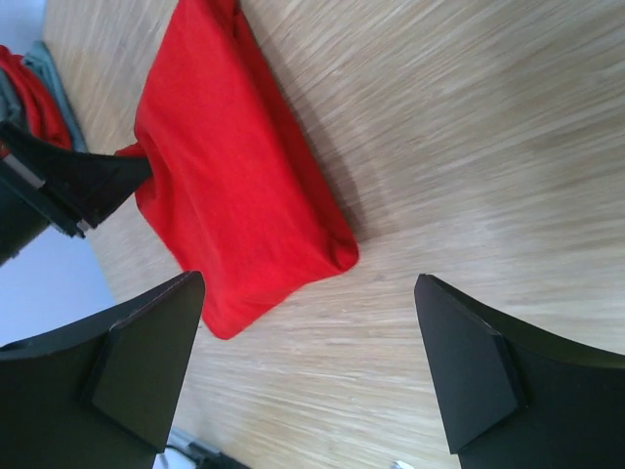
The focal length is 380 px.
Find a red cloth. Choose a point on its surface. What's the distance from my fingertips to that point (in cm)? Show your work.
Where the fingertips would meet: pixel (306, 280), depth ≈ 14.9 cm
Red cloth: pixel (237, 199), depth ≈ 26.9 cm
Ahead = object depth − fingertip depth = 26.9 − 14.9 = 12.0 cm
Right of the fingertips ≈ -5.1 cm
Down from the fingertips ≈ -4.2 cm
Total distance = √(ahead² + right² + down²) = √(12.0² + (-5.1)² + (-4.2)²) = 13.7 cm
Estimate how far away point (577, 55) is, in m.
0.142
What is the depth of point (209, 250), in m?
0.322
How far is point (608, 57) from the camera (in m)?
0.136
